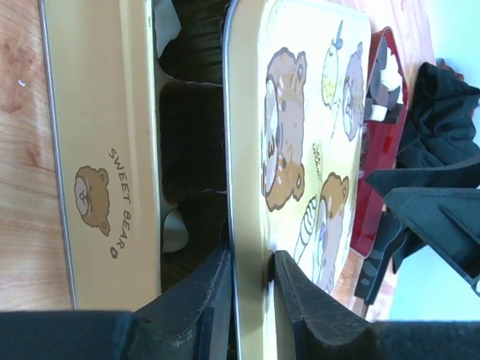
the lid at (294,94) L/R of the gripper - right
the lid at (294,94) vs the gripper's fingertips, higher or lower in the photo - higher
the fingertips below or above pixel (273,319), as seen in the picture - above
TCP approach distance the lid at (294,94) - 1.8 inches
